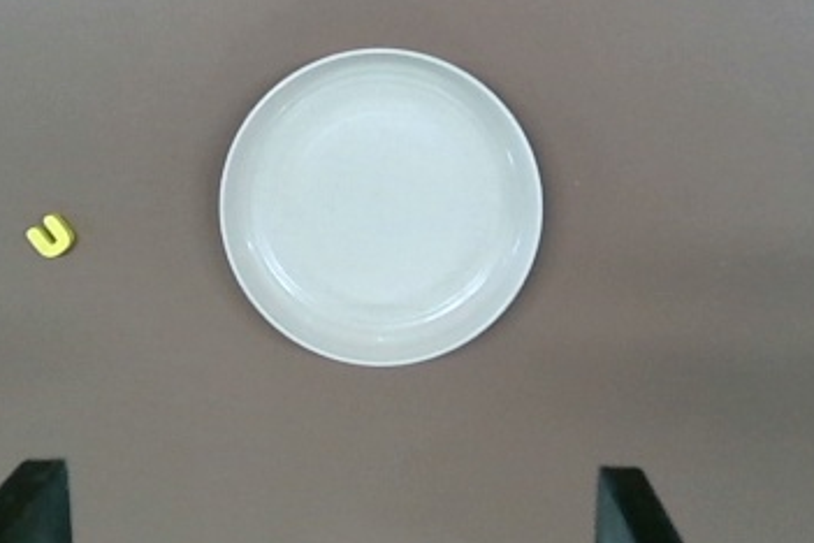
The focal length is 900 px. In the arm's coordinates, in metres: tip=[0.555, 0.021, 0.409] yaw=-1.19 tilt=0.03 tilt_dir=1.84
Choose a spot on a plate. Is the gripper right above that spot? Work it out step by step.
Plate: at (381, 196)
Spot straight below the gripper: (395, 180)
Offset right in the picture ≈ -0.009 m
Offset up in the picture ≈ -0.009 m
Picture right, in the arm's axes = (cos(yaw), sin(yaw)) = (cos(-1.19), sin(-1.19)) = (0.372, -0.928)
Picture up, in the arm's axes = (-sin(yaw), cos(yaw)) = (0.928, 0.372)
Move = offset right · picture right + offset up · picture up = -0.009 · (0.372, -0.928) + (-0.009) · (0.928, 0.372) = (-0.012, 0.005) m
Goal = tip + move = (0.555, 0.021) + (-0.012, 0.005) = (0.543, 0.026) m
Distance to move = √((-0.012)² + 0.005²) = 0.013 m
Lined up (within 0.02 m)? 0.013 < 0.02, so yes
